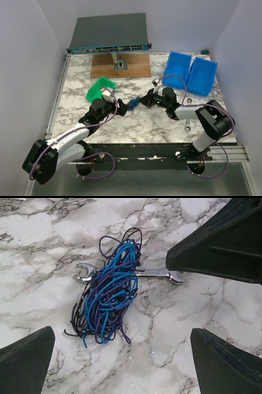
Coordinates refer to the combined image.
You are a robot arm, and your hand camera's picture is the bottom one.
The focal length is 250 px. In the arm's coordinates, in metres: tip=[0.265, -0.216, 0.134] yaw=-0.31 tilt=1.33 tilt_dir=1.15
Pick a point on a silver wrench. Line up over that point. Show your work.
Silver wrench: pixel (155, 274)
Going straight down, the gripper lands at: (84, 368)
Error right in the image ≈ 0.081 m
Error up in the image ≈ 0.122 m
Image right, in the arm's axes = (cos(yaw), sin(yaw)) = (cos(-0.31), sin(-0.31)) = (0.952, -0.305)
Image up, in the arm's axes = (-sin(yaw), cos(yaw)) = (0.305, 0.952)
Move = error right · image right + error up · image up = 0.081 · (0.952, -0.305) + 0.122 · (0.305, 0.952) = (0.114, 0.091) m
New position = tip + move = (0.265, -0.216) + (0.114, 0.091) = (0.379, -0.125) m
Length of the move = √(0.114² + 0.091²) = 0.146 m
Lined up before the move (within 0.02 m)? 0.146 ≥ 0.02, so no
